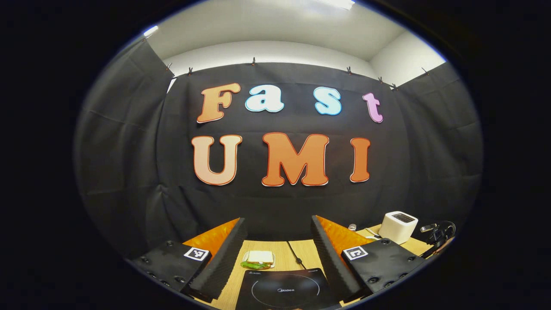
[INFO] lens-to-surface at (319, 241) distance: 3.7 inches.
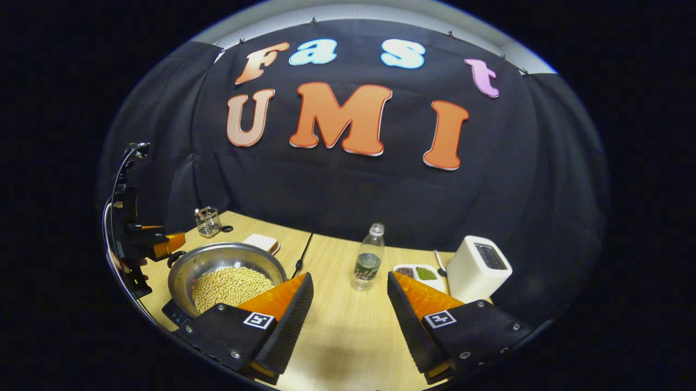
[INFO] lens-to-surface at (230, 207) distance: 30.2 inches.
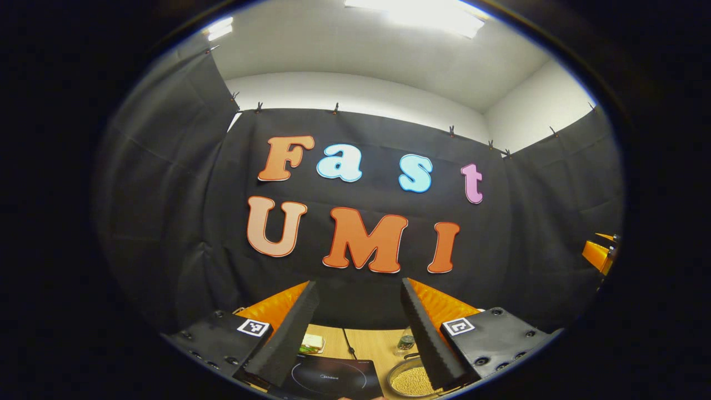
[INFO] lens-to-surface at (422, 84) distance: 61.2 inches.
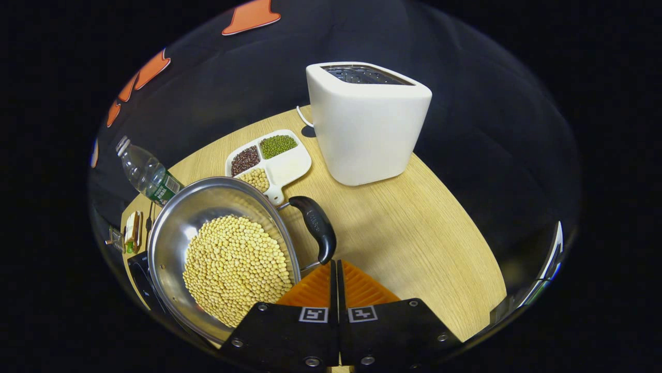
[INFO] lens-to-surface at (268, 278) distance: 6.0 inches.
